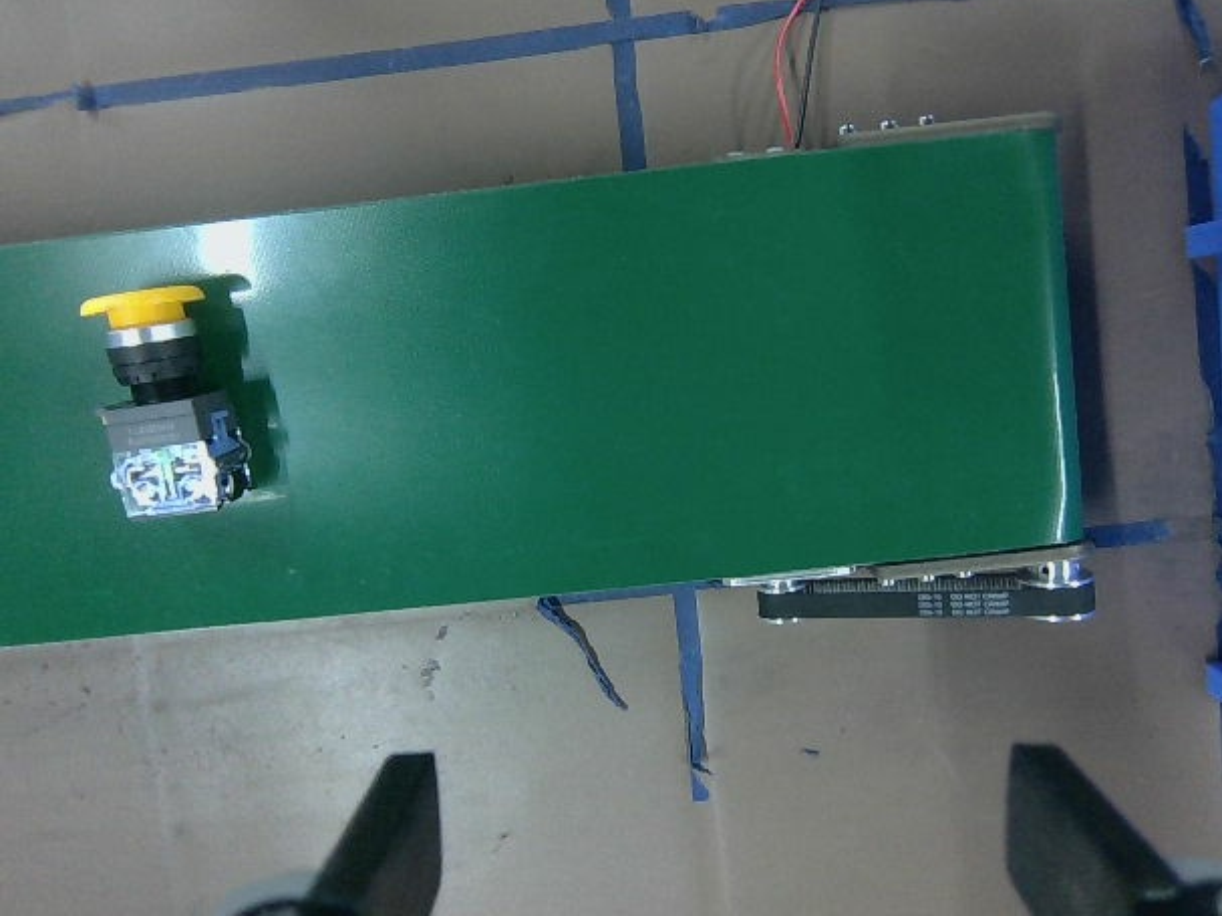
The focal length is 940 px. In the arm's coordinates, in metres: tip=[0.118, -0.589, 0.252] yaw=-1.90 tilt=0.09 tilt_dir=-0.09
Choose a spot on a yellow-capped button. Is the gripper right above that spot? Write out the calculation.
Yellow-capped button: pixel (149, 307)
Where the gripper would land: (694, 580)
Offset right in the picture ≈ -0.191 m
Offset up in the picture ≈ 0.104 m
Picture right, in the arm's axes = (cos(yaw), sin(yaw)) = (cos(-1.90), sin(-1.90)) = (-0.323, -0.946)
Picture up, in the arm's axes = (-sin(yaw), cos(yaw)) = (0.946, -0.323)
Move = offset right × picture right + offset up × picture up = -0.191 × (-0.323, -0.946) + 0.104 × (0.946, -0.323) = (0.160, 0.147) m
Target = tip + move = (0.118, -0.589) + (0.160, 0.147) = (0.278, -0.442) m
Distance to move = √(0.160² + 0.147²) = 0.217 m
Lined up (within 0.02 m)? 0.217 ≥ 0.02, so no
